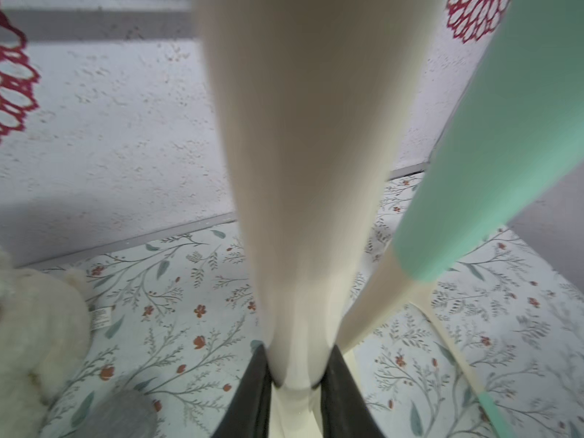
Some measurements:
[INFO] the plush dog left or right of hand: left
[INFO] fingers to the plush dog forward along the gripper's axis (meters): 0.11
